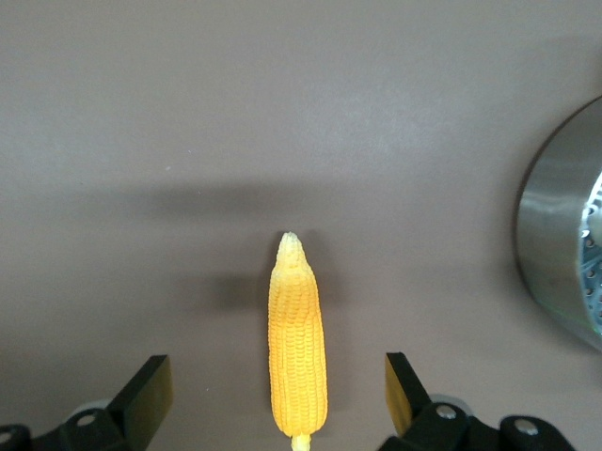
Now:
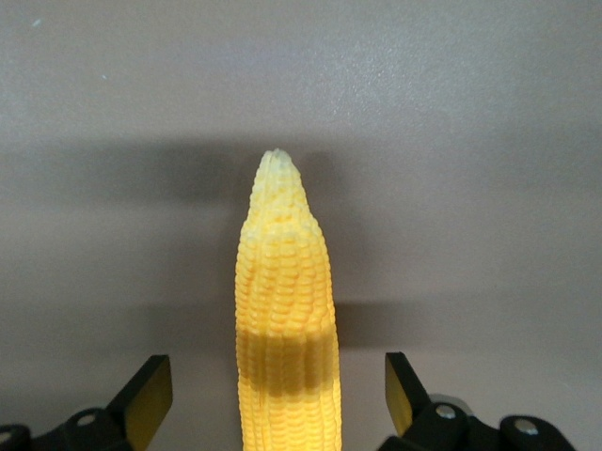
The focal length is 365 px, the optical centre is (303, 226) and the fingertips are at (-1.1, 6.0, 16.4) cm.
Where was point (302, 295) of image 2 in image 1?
[303, 304]
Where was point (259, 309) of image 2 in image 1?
[281, 312]
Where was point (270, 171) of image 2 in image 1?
[287, 243]
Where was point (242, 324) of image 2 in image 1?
[272, 321]
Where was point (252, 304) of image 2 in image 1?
[278, 310]
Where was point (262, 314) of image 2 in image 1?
[283, 314]
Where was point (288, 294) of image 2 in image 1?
[296, 304]
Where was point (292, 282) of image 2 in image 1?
[298, 298]
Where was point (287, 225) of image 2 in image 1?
[295, 269]
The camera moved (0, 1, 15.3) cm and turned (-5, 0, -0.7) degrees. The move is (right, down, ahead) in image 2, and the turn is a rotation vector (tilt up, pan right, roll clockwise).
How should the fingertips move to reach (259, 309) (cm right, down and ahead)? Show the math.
In image 1: (281, 312)
Lens distortion: small
With the camera's turn undone = (281, 312) rotated by (5, 0, 0.7) degrees = (281, 279)
Parallax in y = 279 − 309 = -30 px
Pixels from centre = 279 − 226 = 53 px
Depth = (focal length × move down − pixels from centre × move ahead) ÷ parallax = (365 × 1 − 53 × 15.3) ÷ (-30) = (365 − 810.9) ÷ (-30) = -445.9 ÷ (-30) = 14.9 cm
Right of the camera = (x − centre x) × depth ÷ focal length = (259 − 303) × 14.9 ÷ 365 = -1.8 cm
Down from the camera = (y − centre y) × depth ÷ focal length = (309 − 226) × 14.9 ÷ 365 = 3.4 cm
Offset = (right, down, depth) − fingertips = (-1.8, 3.4, 14.9) − (-1.1, 6.0, 16.4) = (-0.7, -2.6, -1.5) cm
Would the fingertips close on that exact spot? no
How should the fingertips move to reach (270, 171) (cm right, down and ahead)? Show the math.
In image 1: (287, 243)
Lens distortion: small
With the camera's turn undone = (287, 243) rotated by (5, 0, 0.7) degrees = (287, 211)
Parallax in y = 211 − 171 = 40 px
Pixels from centre = 211 − 226 = -15 px
Depth = (focal length × move down − pixels from centre × move ahead) ÷ parallax = (365 × 1 − (-15) × 15.3) ÷ 40 = (365 − (-229.5)) ÷ 40 = 594.5 ÷ 40 = 14.9 cm
Right of the camera = (x − centre x) × depth ÷ focal length = (270 − 303) × 14.9 ÷ 365 = -1.3 cm
Down from the camera = (y − centre y) × depth ÷ focal length = (171 − 226) × 14.9 ÷ 365 = -2.2 cm
Offset = (right, down, depth) − fingertips = (-1.3, -2.2, 14.9) − (-1.1, 6.0, 16.4) = (-0.2, -8.2, -1.5) cm
Would the fingertips close on that exact spot? no
